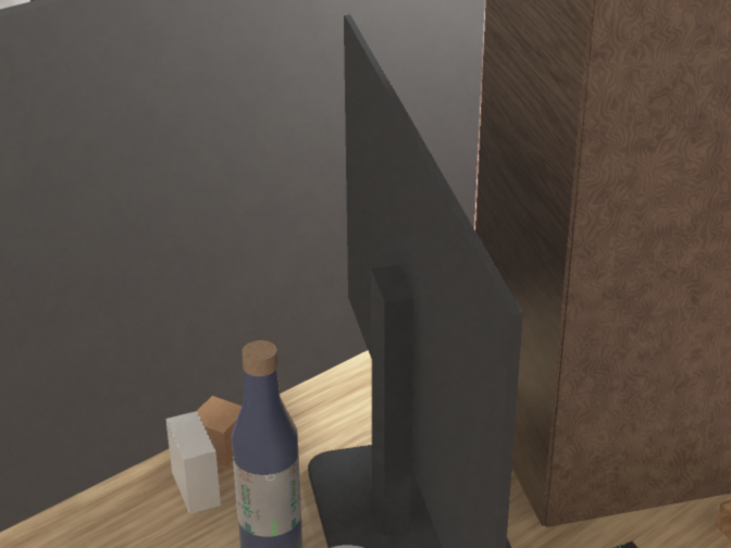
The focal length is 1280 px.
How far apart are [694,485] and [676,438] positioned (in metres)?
0.072

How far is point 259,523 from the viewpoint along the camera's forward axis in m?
1.177

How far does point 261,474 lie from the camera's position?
1.144 m

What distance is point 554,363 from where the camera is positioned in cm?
115.1

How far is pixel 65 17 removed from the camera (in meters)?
1.386

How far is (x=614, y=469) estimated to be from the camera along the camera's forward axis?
4.031 feet

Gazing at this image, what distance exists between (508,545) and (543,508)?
0.053m

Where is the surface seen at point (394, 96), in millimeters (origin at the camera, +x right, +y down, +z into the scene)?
(25, -152, 1093)

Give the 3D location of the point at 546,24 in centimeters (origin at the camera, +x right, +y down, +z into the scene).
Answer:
(15.0, -20.7, 105.7)

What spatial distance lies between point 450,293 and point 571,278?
0.576 feet

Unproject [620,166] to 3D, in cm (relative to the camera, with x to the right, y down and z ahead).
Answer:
(21.0, -8.8, 104.5)

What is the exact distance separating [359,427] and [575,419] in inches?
11.23

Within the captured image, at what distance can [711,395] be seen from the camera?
1.208 meters

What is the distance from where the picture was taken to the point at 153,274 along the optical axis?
1.616 meters

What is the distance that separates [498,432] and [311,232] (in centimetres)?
92.6

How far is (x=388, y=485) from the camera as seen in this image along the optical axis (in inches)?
46.99

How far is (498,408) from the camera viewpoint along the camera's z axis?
86.6 cm
